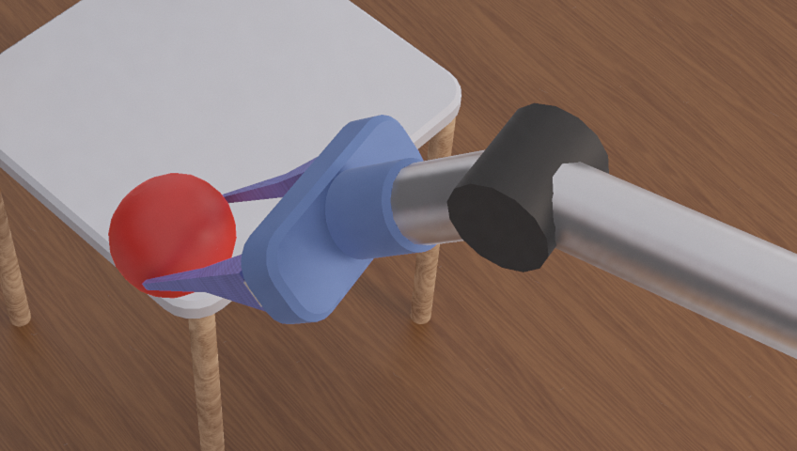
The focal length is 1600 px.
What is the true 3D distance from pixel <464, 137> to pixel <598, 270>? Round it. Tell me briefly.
Around 0.3 m, point to point.
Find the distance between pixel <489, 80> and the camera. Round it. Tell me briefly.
Around 2.4 m.
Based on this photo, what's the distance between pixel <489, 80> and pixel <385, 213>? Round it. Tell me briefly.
They're about 1.7 m apart.
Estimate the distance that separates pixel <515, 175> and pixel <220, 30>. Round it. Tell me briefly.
Roughly 1.2 m.
